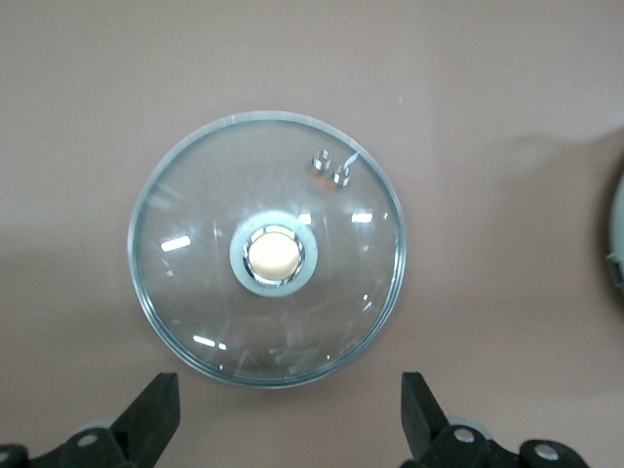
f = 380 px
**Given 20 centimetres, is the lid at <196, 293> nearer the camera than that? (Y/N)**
N.

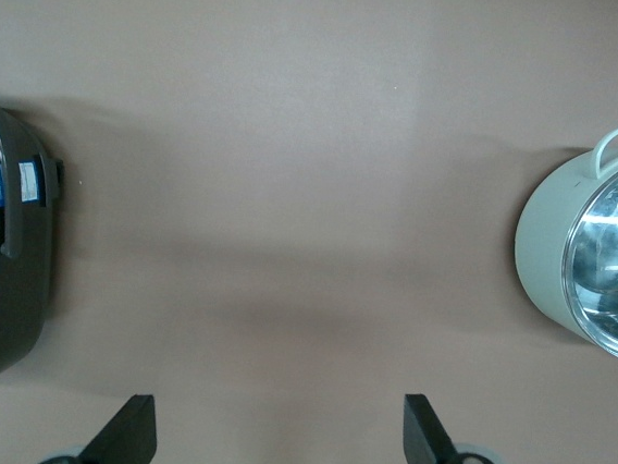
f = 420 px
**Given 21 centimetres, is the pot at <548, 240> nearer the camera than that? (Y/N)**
N.

